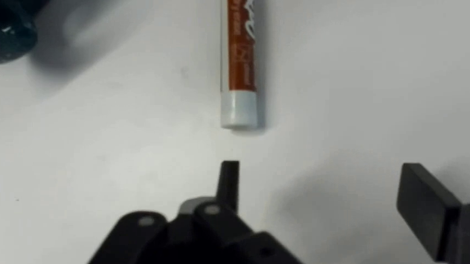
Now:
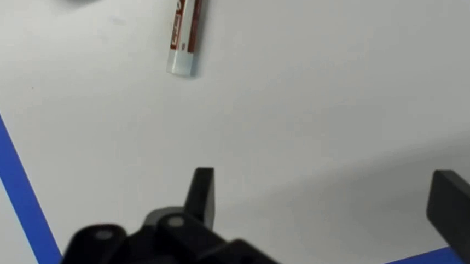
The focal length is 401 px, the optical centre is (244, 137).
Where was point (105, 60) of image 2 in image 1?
[107, 141]
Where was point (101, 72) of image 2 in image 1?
[104, 159]
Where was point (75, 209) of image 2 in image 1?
out of view
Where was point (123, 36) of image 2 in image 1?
[126, 104]
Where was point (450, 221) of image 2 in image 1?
on the gripper
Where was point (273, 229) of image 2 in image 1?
out of view
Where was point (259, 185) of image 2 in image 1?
out of view
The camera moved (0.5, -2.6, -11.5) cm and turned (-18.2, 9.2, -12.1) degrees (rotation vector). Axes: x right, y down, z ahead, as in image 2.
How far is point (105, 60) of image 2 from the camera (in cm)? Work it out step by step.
In image 1: (107, 141)
Lens distortion: small
Without the rotation = (107, 141) rotated by (18.2, -9.2, 12.1) degrees = (36, -36)
Disparity in y = -36 − 60 = -96 px
Pixels from centre = -36 − 137 = -173 px
Depth = (focal length × move down − pixels from centre × move ahead) / disparity = (401 × (-2.6) − (-173) × (-11.5)) / (-96) = (-1042.6 − 1989.5) / (-96) = -3032.1 / (-96) = 31.6 cm
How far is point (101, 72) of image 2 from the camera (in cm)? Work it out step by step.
In image 1: (104, 159)
Lens distortion: small
Without the rotation = (104, 159) rotated by (18.2, -9.2, 12.1) degrees = (30, -15)
Disparity in y = -15 − 72 = -87 px
Pixels from centre = -15 − 137 = -152 px
Depth = (focal length × move down − pixels from centre × move ahead) / disparity = (401 × (-2.6) − (-152) × (-11.5)) / (-87) = (-1042.6 − 1748) / (-87) = -2790.6 / (-87) = 32.1 cm
